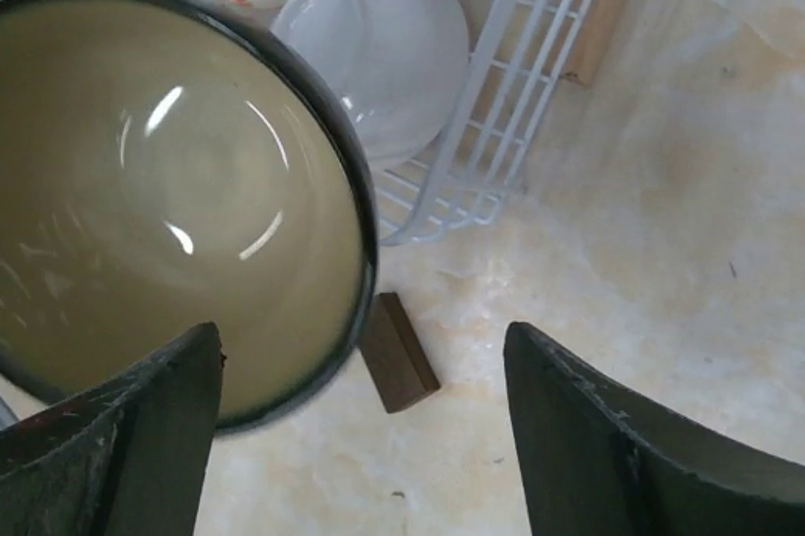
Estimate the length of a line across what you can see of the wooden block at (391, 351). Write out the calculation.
Physical size ~ 3.3 cm
Edge pixels: (366, 364), (418, 339)
Size in pixels = sqrt((418 - 366)**2 + (364 - 339)**2) = 58 px
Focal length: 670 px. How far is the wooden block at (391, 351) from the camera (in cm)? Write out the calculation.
Distance from the camera = focal length * physical size / size in pixels = 670 * 3.3 / 58 = 38.1 cm
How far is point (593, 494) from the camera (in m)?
0.091
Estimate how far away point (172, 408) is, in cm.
10.9
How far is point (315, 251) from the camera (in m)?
0.177
